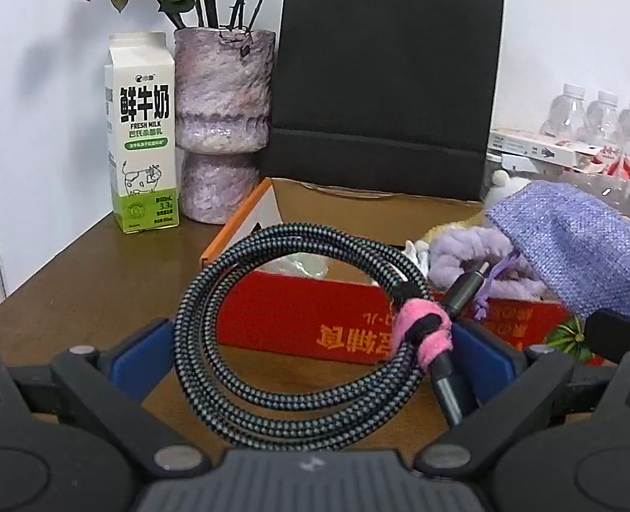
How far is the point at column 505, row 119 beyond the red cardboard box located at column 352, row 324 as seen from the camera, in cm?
27.5 centimeters
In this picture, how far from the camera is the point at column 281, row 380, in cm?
32.1 centimeters
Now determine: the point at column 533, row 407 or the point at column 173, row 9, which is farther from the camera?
the point at column 173, row 9
